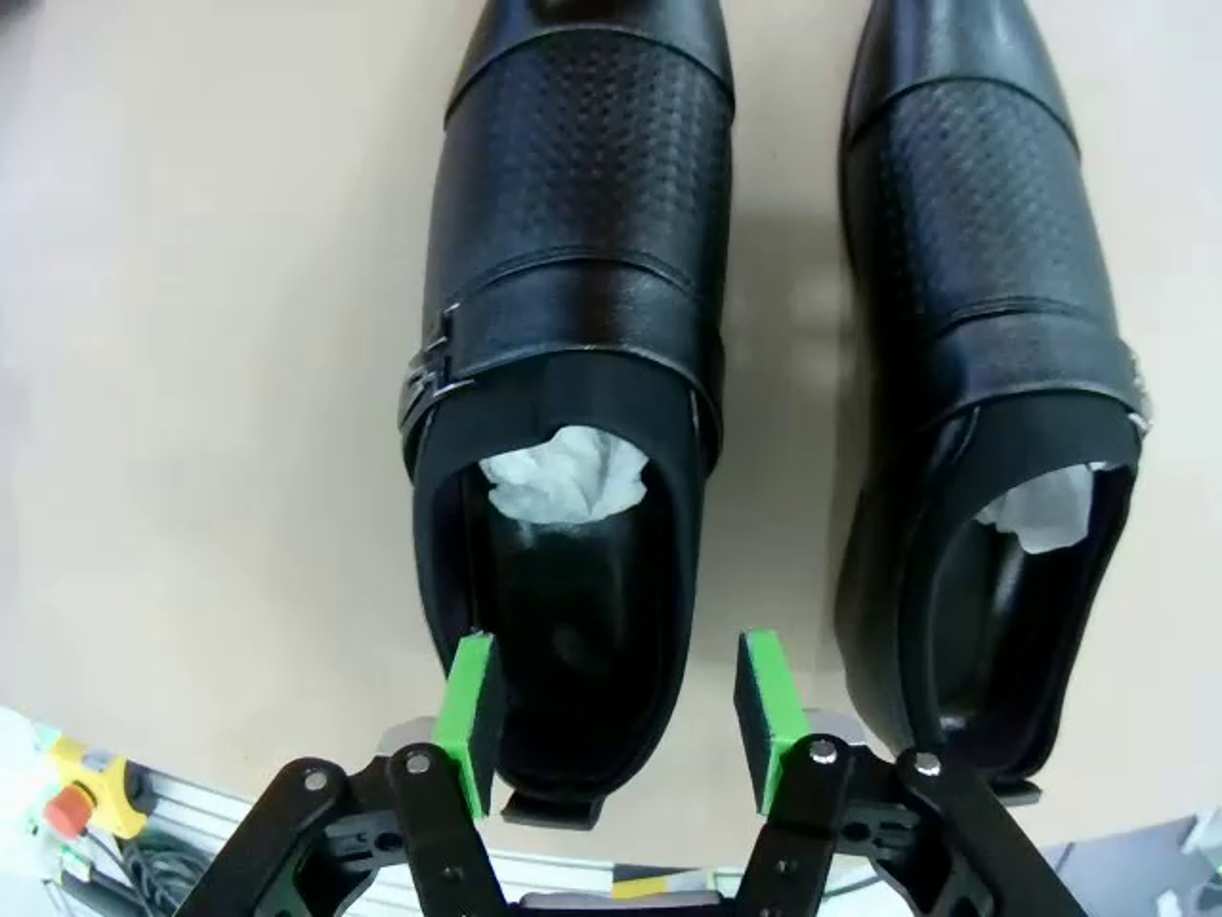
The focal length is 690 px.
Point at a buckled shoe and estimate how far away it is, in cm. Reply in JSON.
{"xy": [571, 344], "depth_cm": 14.1}
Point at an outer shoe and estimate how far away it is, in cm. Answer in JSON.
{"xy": [991, 344], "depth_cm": 14.3}
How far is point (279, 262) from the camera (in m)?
0.223
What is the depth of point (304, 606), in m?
0.260
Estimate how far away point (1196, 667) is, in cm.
25.6
